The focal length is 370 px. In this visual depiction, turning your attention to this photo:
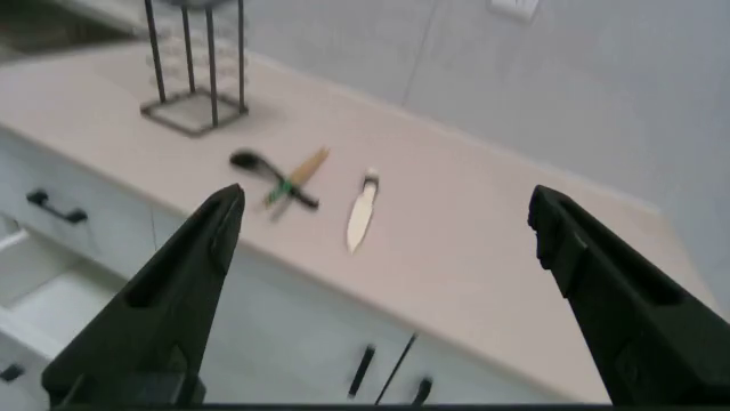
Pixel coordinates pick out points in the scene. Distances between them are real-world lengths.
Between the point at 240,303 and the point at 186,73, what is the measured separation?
0.587 metres

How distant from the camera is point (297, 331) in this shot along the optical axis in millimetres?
556

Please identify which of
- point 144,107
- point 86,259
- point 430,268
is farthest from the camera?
point 86,259

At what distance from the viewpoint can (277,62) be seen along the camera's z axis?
1.045 m

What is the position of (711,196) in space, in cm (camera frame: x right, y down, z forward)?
(83.8, -1.8, 87.5)

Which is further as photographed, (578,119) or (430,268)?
(578,119)

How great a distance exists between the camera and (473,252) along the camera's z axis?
54.4 centimetres

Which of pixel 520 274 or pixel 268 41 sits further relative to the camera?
pixel 268 41

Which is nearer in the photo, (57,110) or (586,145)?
(57,110)

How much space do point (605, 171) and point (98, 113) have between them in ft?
3.622

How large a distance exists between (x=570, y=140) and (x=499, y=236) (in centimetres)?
48.2

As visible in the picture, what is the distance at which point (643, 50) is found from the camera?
770 mm

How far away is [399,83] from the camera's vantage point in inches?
38.04

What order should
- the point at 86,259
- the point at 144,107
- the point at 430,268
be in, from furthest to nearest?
the point at 86,259, the point at 144,107, the point at 430,268

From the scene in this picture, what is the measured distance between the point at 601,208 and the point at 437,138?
1.258 feet

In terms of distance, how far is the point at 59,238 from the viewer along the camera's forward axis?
2.174 ft

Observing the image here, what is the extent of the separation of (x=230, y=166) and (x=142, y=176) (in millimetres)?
124

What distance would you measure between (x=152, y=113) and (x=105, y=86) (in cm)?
15.7

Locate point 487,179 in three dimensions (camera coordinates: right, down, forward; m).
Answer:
(0.257, -0.050, 0.752)

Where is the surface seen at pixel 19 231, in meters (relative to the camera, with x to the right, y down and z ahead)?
(-0.669, 0.052, 0.725)

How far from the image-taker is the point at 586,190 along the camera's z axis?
84.5cm

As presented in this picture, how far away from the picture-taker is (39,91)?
65.8 cm

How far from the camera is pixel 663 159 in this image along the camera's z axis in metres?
0.864
